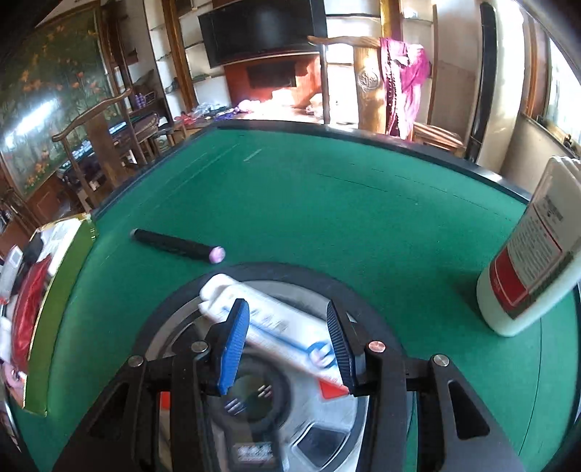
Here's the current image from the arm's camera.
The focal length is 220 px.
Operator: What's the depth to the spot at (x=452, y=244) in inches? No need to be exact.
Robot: 7 inches
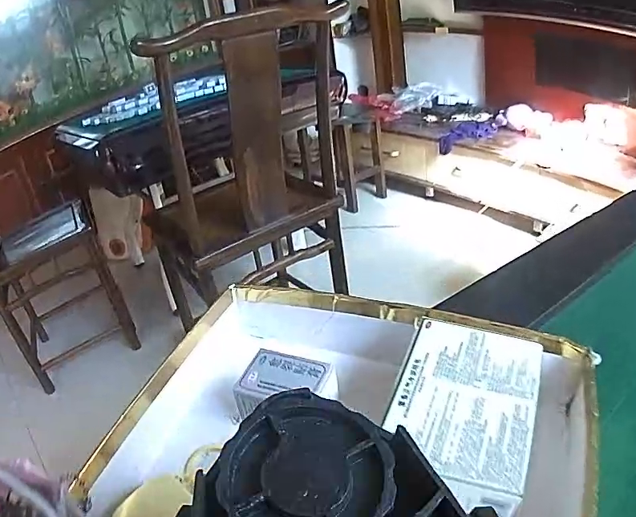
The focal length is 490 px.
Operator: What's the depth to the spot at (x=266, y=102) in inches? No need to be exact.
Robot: 41 inches
